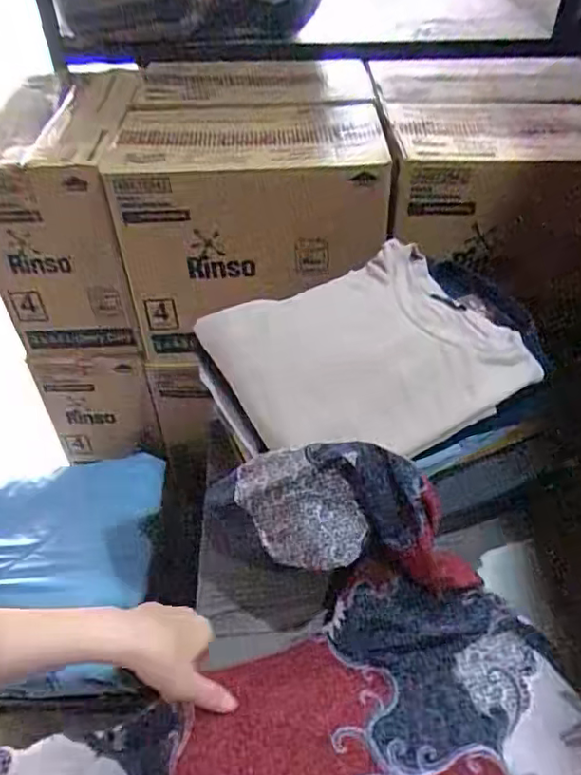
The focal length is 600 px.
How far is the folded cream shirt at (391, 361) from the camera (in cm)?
66.1
